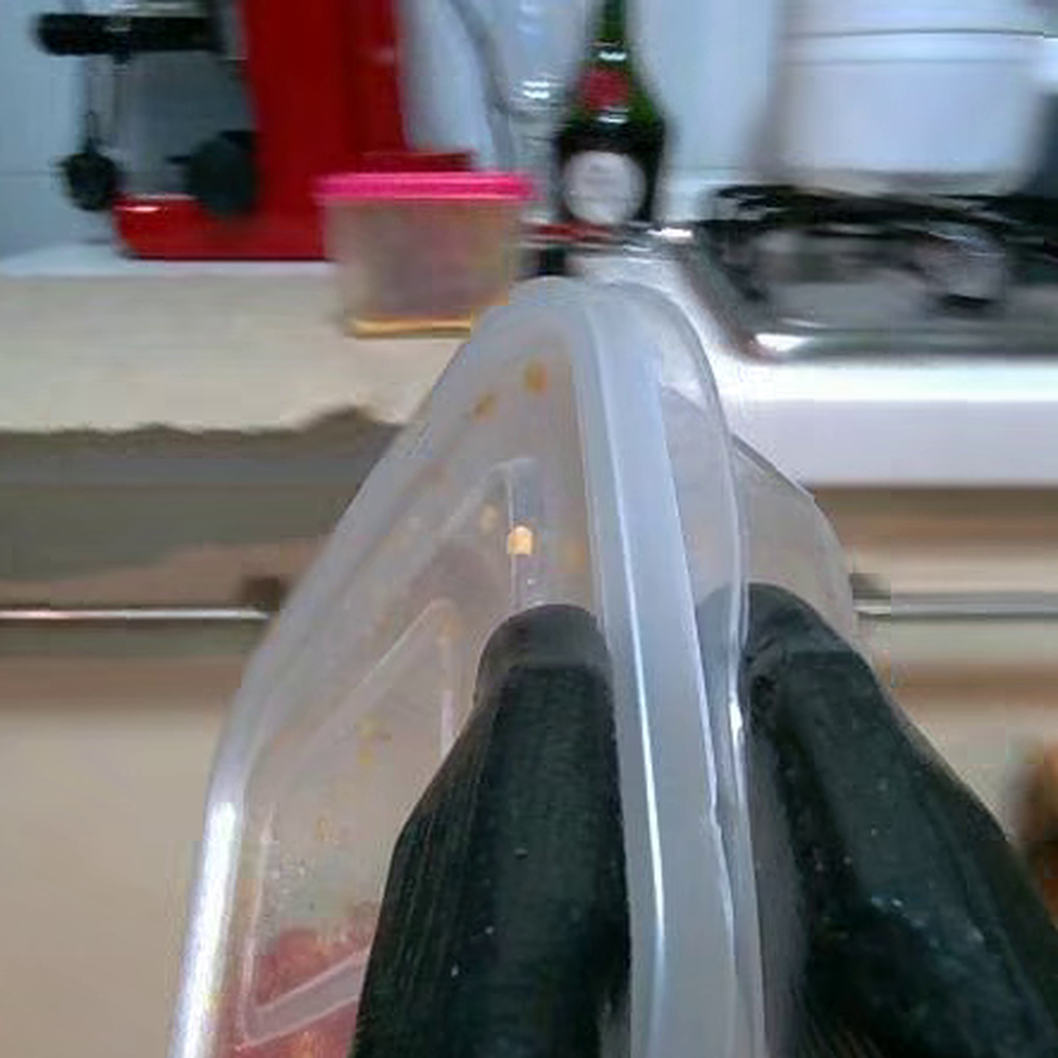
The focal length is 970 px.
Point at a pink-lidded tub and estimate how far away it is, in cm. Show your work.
Position in the image: (428, 240)
Edge pixels: (335, 254), (519, 254)
Span in the image = 519 - 335 = 184 px
Physical span ≈ 8.7 cm
Depth = focal length · physical span / span in the image = 970 · 8.7 / 184 = 45.9 cm
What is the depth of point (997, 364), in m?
0.412
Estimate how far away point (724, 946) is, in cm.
7.0
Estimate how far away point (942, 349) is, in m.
0.419
